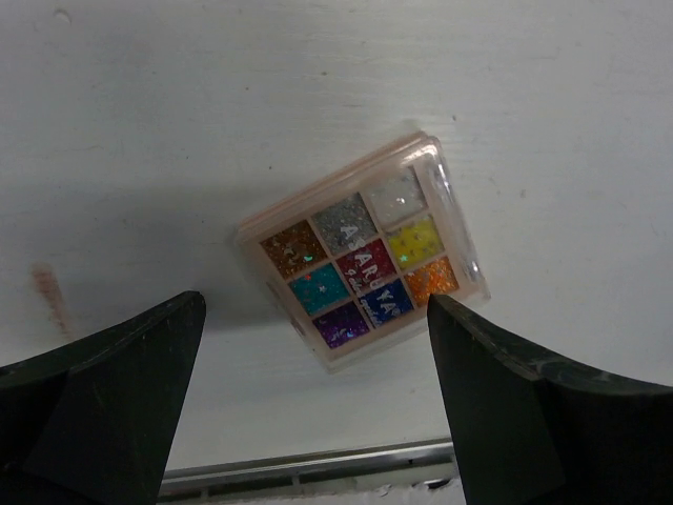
How wide is the small eyeshadow palette, for grasping purposes? In centimetres, please. Use a full sentence.

The width across the small eyeshadow palette works out to 7.5 cm.

Give the depth of the small eyeshadow palette relative to the camera. In centimetres, please. Use a full sentence.

The camera's distance to the small eyeshadow palette comes out to 14.9 cm.

